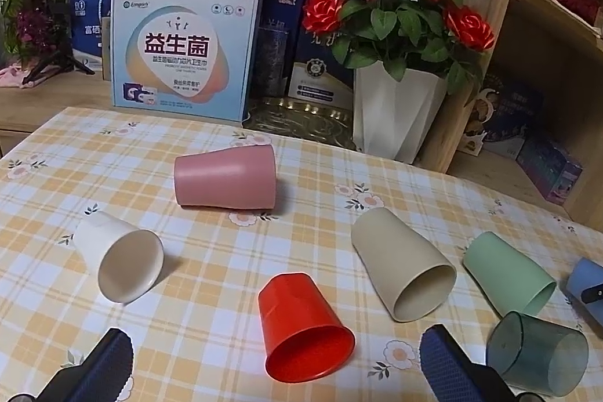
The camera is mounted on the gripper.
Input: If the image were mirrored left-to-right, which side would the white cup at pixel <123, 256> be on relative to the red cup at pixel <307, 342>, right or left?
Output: right
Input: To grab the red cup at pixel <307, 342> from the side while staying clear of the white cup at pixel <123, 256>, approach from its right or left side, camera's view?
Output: right
